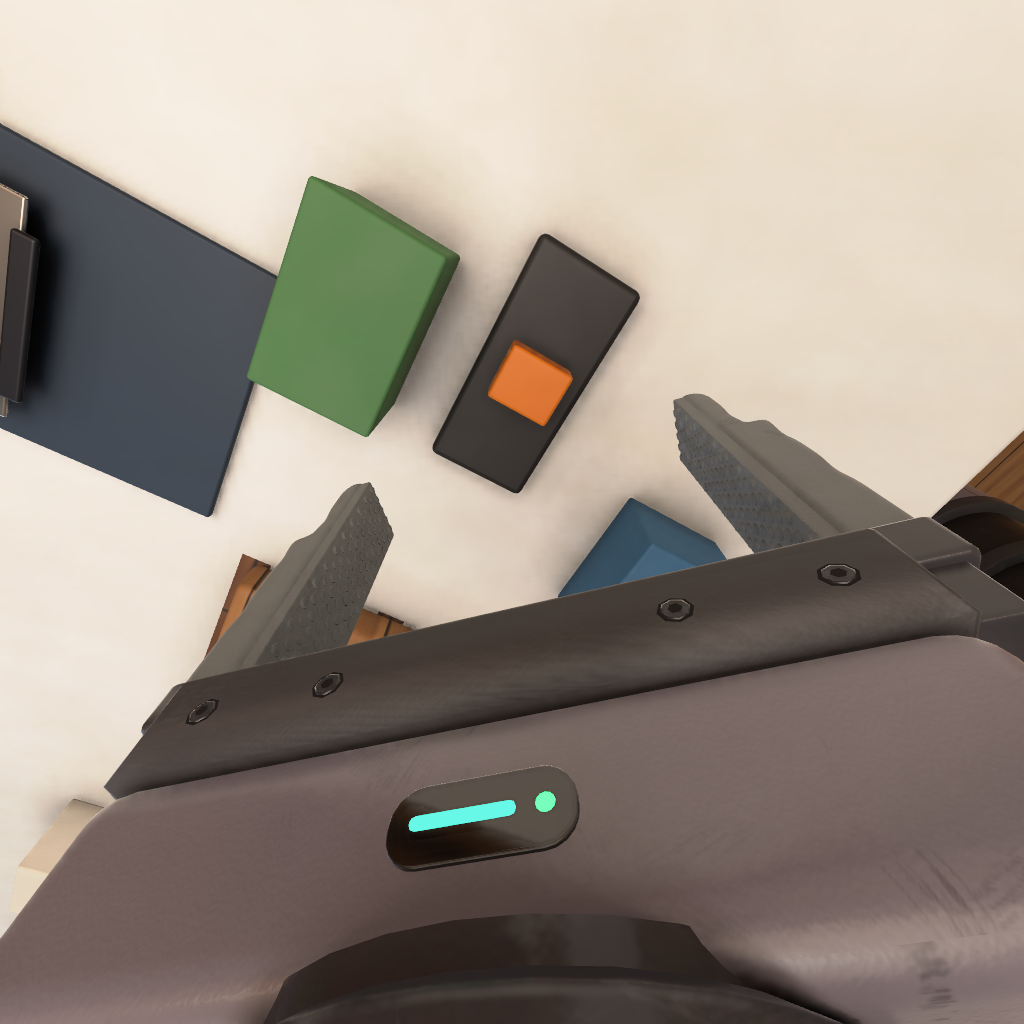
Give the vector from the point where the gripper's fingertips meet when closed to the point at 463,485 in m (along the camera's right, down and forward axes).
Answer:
(-0.035, -0.002, 0.136)

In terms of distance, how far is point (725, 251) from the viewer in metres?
0.260

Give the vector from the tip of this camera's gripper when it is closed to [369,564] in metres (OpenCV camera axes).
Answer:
(-0.052, 0.032, -0.018)

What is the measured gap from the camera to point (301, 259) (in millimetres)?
209

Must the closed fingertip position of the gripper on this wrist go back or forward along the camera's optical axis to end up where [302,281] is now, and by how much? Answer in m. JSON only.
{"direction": "forward", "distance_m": 0.028}

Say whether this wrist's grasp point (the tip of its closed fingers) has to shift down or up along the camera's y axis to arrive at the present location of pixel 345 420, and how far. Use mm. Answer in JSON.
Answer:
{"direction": "up", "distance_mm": 29}

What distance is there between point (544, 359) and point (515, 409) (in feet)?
0.095

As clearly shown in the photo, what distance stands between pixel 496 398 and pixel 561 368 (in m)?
0.037

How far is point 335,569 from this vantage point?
0.479 feet

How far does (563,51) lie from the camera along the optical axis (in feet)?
0.736

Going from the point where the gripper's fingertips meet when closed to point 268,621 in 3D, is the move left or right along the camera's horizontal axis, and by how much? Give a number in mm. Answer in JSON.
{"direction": "left", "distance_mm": 61}

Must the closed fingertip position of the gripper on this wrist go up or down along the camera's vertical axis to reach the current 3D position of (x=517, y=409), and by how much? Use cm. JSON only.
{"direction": "up", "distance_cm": 3.9}

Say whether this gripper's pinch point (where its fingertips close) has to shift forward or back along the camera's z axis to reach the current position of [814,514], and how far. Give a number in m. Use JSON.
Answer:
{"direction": "back", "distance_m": 0.090}

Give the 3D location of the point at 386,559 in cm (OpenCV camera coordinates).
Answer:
(-8.6, 3.3, 34.7)

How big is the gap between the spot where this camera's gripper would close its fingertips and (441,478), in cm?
14.3

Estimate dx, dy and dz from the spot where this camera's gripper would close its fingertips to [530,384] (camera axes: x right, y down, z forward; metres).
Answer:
(0.005, -0.050, 0.074)

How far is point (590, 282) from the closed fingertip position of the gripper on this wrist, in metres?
0.126

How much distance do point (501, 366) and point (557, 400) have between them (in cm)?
3.4

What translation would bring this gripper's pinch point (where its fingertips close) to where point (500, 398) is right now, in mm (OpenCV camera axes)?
(-10, -44, 77)

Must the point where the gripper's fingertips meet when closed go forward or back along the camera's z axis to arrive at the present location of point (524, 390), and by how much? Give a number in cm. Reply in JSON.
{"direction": "forward", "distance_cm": 7.5}
